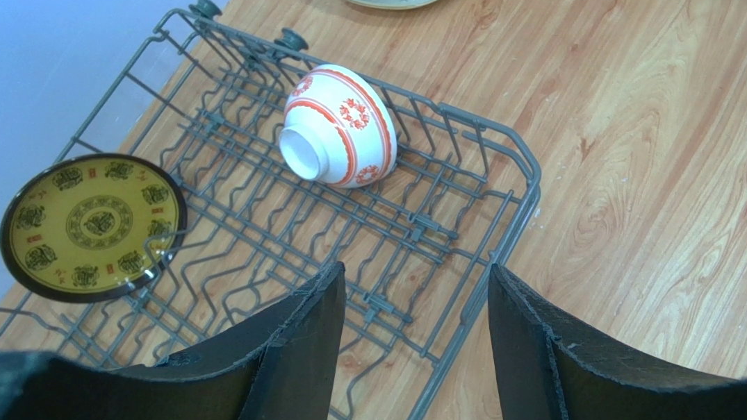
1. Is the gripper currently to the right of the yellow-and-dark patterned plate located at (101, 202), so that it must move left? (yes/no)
Yes.
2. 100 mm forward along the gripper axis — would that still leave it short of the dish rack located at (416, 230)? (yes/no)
Yes.
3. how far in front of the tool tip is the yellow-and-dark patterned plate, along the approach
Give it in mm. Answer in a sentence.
The remaining forward travel before the fingers are even with the yellow-and-dark patterned plate is 201 mm.
